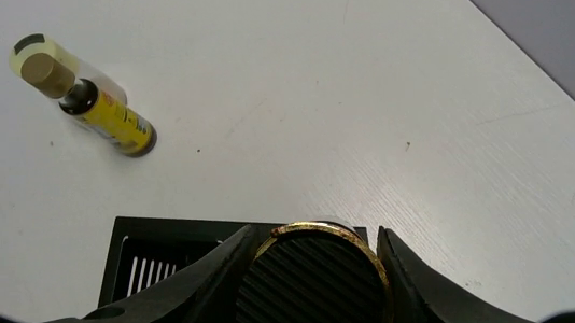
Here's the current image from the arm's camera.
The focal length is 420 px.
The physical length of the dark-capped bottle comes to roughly 15cm.
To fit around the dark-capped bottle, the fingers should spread 3cm.
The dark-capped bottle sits 41cm from the camera.
